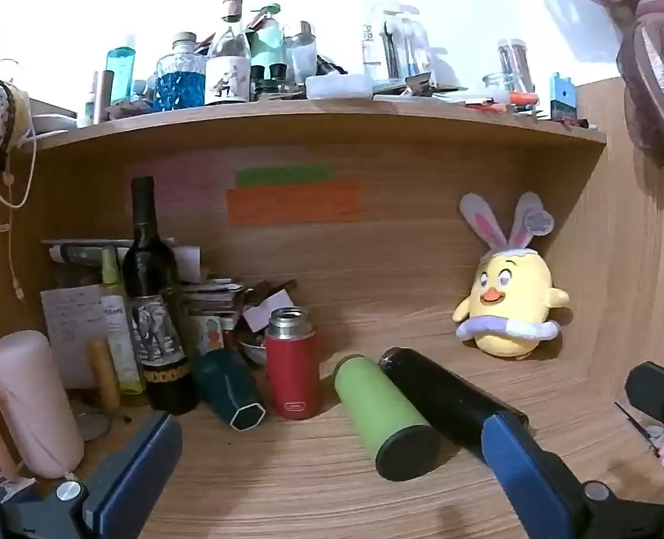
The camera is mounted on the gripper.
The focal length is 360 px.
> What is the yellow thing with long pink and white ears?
It is a plush toy chick wearing bunny ears.
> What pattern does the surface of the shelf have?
Wood grain
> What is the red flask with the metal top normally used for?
It is used for holding drinks and keeping them hot or cold.
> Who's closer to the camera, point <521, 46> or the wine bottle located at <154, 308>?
The wine bottle located at <154, 308>.
